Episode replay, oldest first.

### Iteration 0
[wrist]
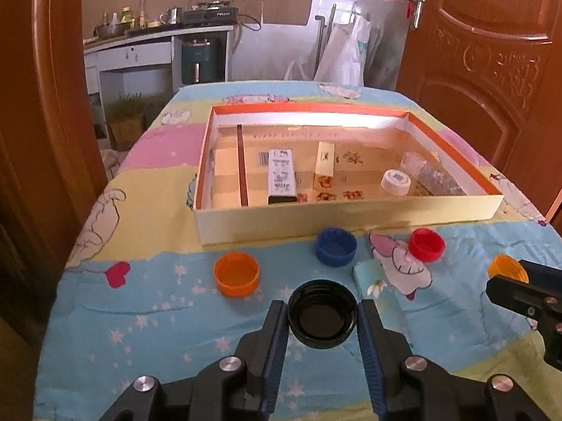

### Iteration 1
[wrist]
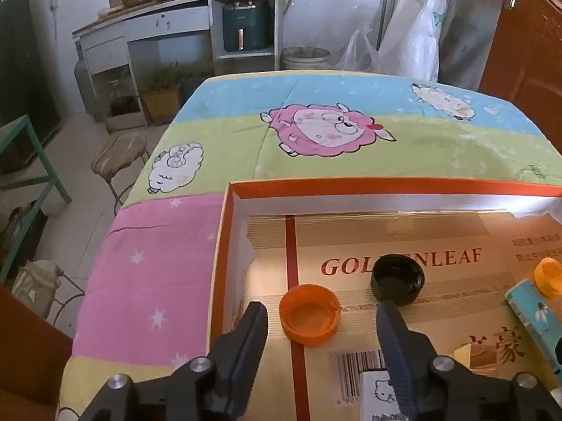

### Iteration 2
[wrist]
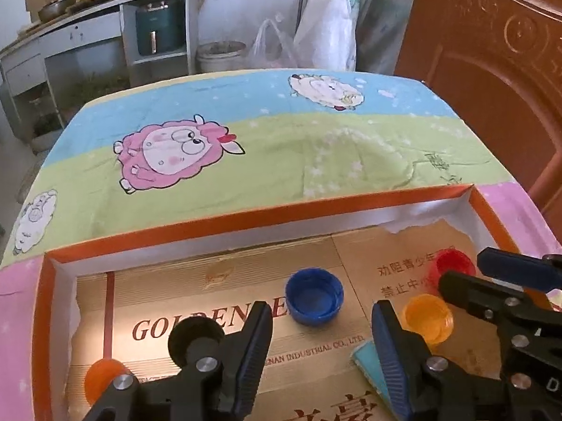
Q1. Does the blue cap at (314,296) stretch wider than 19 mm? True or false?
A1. true

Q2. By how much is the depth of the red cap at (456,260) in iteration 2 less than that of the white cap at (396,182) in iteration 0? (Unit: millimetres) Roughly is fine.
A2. 104 mm

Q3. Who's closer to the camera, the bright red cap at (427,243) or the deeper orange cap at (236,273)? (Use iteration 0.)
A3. the deeper orange cap

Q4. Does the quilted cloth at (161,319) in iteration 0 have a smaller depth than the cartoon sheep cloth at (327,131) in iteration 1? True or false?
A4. true

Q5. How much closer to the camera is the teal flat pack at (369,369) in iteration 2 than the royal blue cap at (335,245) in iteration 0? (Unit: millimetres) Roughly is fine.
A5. 93 mm

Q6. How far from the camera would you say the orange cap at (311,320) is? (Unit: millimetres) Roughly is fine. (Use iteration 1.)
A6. 144 mm

